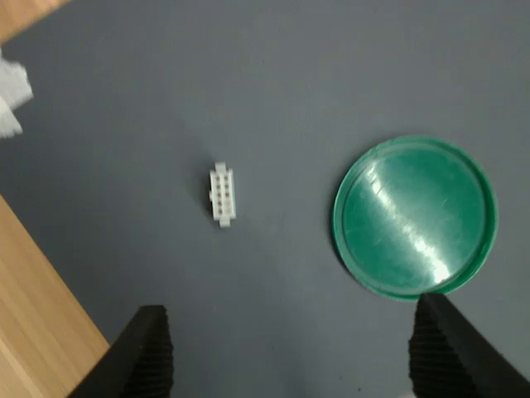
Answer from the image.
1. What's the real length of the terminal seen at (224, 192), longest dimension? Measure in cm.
It's 3.3 cm long.
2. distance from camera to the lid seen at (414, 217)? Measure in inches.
Roughly 10.6 in.
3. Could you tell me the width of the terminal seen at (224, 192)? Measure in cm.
About 1.2 cm.
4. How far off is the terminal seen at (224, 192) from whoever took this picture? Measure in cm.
24.4 cm, roughly.
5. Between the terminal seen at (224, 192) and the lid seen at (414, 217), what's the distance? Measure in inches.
Roughly 4.1 in.
